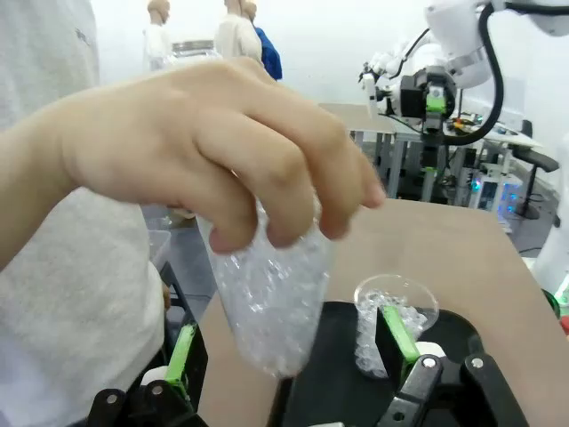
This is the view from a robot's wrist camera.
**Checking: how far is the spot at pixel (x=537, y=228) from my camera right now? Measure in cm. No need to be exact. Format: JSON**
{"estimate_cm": 250}

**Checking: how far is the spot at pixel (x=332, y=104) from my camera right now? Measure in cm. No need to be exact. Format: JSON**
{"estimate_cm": 286}

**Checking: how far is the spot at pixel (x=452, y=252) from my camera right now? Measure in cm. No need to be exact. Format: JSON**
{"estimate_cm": 59}

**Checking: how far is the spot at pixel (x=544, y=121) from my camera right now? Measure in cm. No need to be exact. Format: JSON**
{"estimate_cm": 290}

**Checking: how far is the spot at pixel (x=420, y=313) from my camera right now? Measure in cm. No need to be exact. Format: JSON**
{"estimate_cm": 32}

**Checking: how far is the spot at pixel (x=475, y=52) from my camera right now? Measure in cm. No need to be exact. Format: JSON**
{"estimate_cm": 44}

